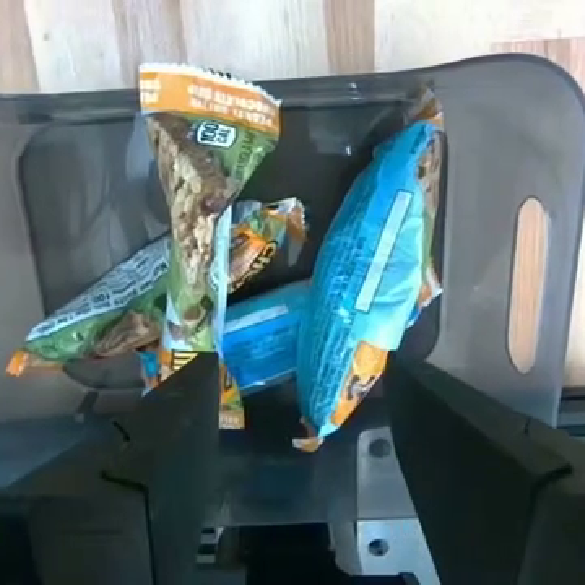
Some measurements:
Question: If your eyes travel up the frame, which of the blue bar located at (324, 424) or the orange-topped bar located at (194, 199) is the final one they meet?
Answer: the orange-topped bar

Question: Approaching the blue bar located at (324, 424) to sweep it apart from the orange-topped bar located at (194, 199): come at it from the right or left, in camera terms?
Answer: left

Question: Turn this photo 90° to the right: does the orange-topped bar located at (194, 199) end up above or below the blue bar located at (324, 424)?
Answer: above

